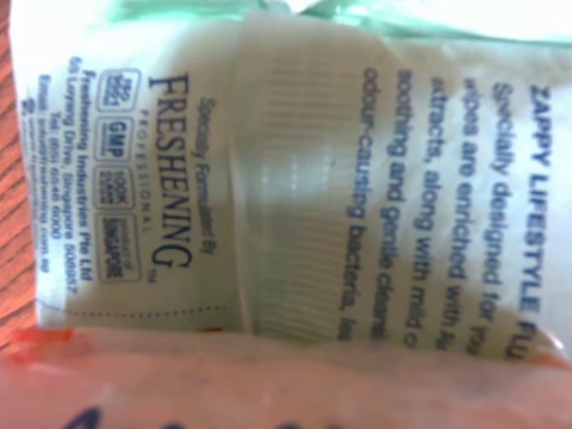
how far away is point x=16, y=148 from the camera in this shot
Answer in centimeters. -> about 16.8 cm
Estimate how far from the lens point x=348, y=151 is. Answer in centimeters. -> about 12.0 cm
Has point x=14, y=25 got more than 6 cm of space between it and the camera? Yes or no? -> yes
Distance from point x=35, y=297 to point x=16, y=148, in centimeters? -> about 6.8 cm
